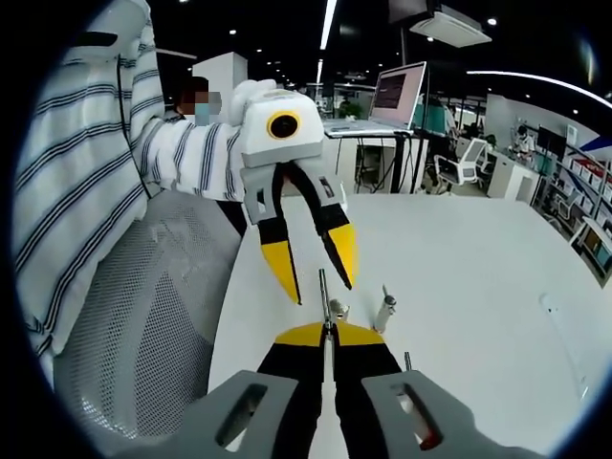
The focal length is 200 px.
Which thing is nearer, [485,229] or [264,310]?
[264,310]

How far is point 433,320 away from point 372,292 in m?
0.099

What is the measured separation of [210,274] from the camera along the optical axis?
291 millimetres

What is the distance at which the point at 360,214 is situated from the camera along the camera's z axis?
1.476ft

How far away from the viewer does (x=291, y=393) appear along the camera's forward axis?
0.048m

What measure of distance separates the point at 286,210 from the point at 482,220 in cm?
54.2

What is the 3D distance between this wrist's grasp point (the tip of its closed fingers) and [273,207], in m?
0.099

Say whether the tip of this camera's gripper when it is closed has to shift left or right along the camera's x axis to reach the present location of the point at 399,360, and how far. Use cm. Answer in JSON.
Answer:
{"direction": "right", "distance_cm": 8.8}

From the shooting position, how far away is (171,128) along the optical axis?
0.200m

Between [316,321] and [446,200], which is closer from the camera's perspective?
[316,321]

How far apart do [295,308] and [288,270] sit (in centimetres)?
13.6

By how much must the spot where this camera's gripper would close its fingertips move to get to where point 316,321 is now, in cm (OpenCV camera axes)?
(-0.8, 4.7, 11.2)

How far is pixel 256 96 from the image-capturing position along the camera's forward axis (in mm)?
140

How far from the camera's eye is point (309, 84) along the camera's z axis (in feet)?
13.586

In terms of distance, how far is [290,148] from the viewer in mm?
166

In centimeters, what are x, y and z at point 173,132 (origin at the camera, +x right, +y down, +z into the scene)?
(-20.0, -14.1, 20.0)

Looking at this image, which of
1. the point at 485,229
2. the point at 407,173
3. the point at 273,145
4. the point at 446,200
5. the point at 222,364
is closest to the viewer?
the point at 273,145

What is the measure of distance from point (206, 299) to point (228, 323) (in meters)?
0.066

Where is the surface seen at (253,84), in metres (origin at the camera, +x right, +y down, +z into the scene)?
(-0.058, -0.134, 0.138)

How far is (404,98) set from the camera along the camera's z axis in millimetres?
500

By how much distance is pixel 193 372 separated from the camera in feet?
0.582

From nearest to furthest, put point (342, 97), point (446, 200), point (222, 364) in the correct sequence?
point (222, 364) → point (446, 200) → point (342, 97)

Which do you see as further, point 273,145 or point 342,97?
point 342,97

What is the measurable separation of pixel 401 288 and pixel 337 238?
18.2cm

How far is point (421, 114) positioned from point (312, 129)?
74.54 inches

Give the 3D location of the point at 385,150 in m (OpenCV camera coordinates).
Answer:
(0.755, -0.953, 2.073)

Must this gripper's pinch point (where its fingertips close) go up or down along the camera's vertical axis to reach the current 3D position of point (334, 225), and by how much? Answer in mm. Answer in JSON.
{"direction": "up", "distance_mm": 69}
